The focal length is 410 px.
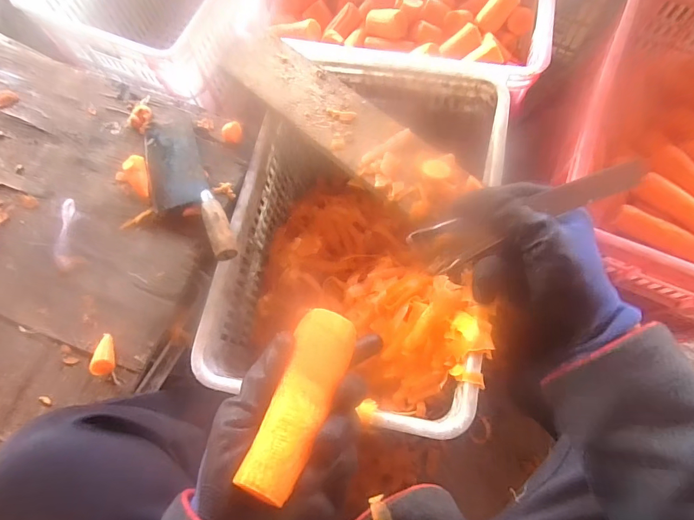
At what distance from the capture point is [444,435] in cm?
46.5

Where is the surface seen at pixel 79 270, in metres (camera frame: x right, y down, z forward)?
(-0.354, 0.013, 0.538)

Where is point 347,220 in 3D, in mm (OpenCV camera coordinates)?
(1, -67, 697)

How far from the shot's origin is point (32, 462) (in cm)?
31.7

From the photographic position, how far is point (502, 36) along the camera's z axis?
72.0 centimetres

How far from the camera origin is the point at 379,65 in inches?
24.73

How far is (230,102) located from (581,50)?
2.487 feet

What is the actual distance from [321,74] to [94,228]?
0.390 metres

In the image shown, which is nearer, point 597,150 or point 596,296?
point 596,296

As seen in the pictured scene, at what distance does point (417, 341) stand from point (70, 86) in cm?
65.0

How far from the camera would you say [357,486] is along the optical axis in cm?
69.4

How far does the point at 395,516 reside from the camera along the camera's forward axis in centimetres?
33.7

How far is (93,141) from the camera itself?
0.603m

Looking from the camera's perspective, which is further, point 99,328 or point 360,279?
point 360,279

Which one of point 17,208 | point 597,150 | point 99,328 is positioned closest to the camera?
point 99,328

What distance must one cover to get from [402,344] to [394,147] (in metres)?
0.268

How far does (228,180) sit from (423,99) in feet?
1.127

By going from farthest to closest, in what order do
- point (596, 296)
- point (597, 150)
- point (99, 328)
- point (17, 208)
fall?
1. point (597, 150)
2. point (17, 208)
3. point (99, 328)
4. point (596, 296)

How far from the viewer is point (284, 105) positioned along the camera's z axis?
0.592 metres

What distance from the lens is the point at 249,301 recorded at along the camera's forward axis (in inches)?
25.59

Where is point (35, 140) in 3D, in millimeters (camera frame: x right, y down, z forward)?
(-465, -179, 607)

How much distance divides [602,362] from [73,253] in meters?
0.608
